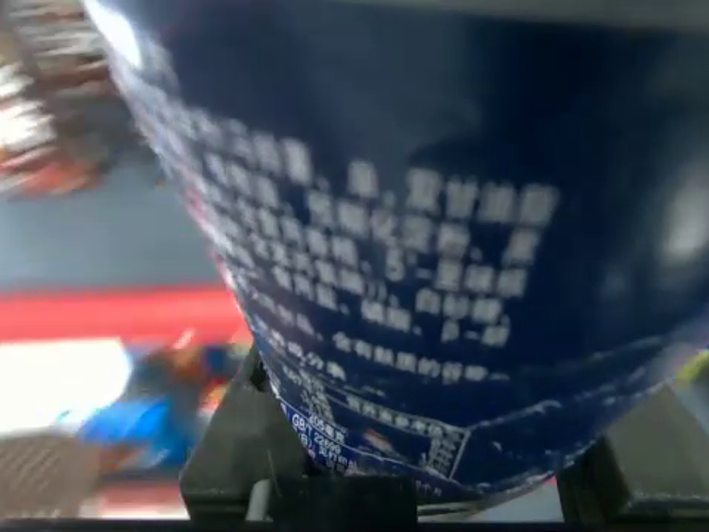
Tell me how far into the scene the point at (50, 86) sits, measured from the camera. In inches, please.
About 13.4 in.

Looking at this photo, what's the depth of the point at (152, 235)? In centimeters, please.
About 35.9 cm.

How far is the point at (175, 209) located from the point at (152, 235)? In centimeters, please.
About 3.0 cm.

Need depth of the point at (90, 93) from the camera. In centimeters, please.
About 37.8 cm.

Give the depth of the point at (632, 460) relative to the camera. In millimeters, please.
About 70 mm.

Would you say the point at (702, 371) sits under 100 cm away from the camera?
Yes.

